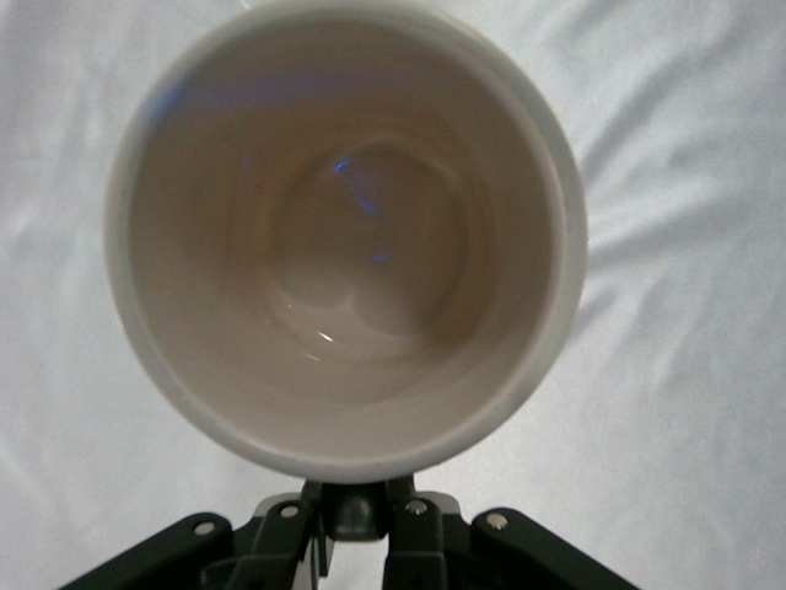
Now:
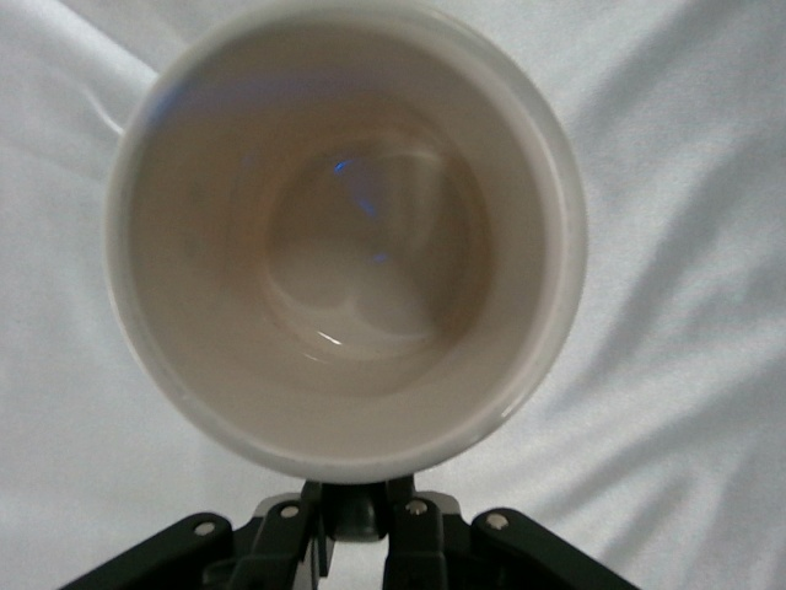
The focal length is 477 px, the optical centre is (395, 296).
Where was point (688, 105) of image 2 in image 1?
[638, 24]
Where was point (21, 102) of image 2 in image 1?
out of view
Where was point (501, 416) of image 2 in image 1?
moved
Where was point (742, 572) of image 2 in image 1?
[648, 356]
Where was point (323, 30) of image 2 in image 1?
moved
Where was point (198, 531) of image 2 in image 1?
on the gripper
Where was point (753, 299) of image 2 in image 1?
[672, 162]
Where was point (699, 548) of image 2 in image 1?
[620, 336]
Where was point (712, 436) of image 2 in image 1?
[636, 257]
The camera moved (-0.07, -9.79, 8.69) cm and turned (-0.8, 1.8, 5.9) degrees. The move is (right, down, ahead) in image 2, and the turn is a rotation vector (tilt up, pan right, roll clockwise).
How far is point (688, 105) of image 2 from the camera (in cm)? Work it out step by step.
Same point in image 1: (638, 24)
Lens distortion: small
Corrected for the turn = (638, 24) rotated by (0.8, -1.8, -5.9) degrees = (592, -4)
Parallax in y = -4 - 105 = -109 px
Pixels from centre = -4 - 296 = -300 px
Depth = (focal length · move down - pixels from centre · move ahead) / parallax = (477 · (-9.79) - (-300) · 8.69) / (-109) = (-4669.83 - (-2607)) / (-109) = -2062.83 / (-109) = 18.9 cm
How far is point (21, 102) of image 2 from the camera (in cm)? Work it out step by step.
Same point in image 1: out of view, so can't triangulate
Depth by eye ≈ 17.9 cm
